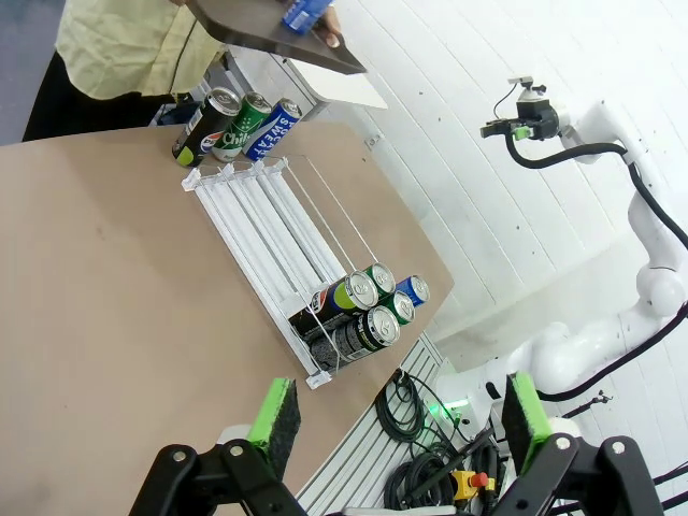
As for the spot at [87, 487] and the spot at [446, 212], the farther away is the spot at [446, 212].
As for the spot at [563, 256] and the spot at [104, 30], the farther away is the spot at [563, 256].
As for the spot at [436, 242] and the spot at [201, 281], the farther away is the spot at [436, 242].
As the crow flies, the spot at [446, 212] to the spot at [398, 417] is 141.7 centimetres.
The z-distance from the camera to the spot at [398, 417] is 87.6 centimetres.
